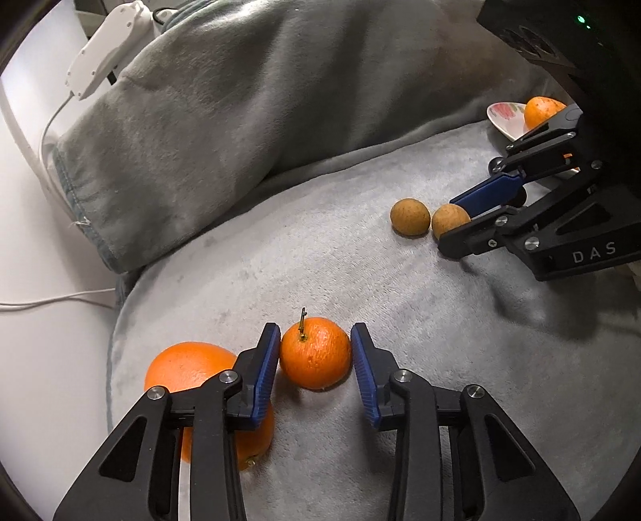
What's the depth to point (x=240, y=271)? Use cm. That's 19 centimetres.
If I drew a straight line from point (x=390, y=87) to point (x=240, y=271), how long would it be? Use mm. Around 226 millimetres, point to point.
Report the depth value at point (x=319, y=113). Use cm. Looks like 20 centimetres.
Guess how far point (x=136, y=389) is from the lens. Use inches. Somewhere near 6 inches.
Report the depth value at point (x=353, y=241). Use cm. It's about 17 centimetres away.
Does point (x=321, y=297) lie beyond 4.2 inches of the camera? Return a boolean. True
